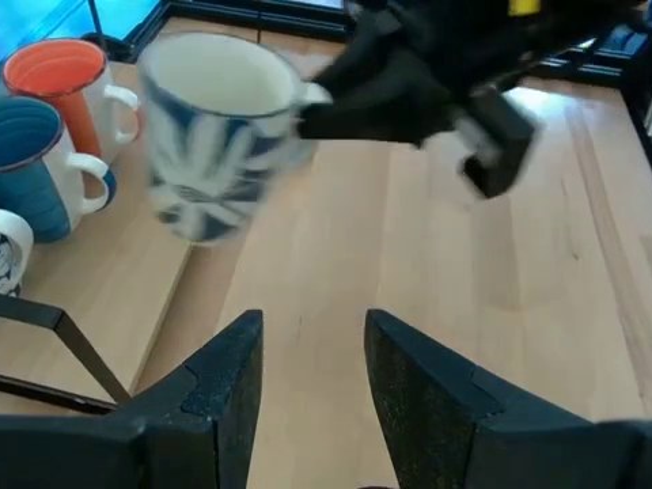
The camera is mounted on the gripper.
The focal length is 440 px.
Operator: Suppose the orange mug at <55, 72> and the white flowered mug at <227, 93> traded spots. Would the orange mug at <55, 72> then be farther from the camera than the white flowered mug at <227, 93>?
Robot: no
Operator: From the point of view of a person staring straight into this camera, is the orange mug at <55, 72> toward their right or left?
Robot: right
Operator: Would cropping away the right half of this picture keep the white flowered mug at <227, 93> in view?
Robot: yes
Operator: A laser rangefinder at the camera fires one pulse that strikes both the white flowered mug at <227, 93> and the orange mug at <55, 72>. Does the reflection off the white flowered mug at <227, 93> come back later?
Robot: no
Operator: In the camera's image, would moving the white flowered mug at <227, 93> straight to the right head it toward the orange mug at <55, 72>?
Robot: no
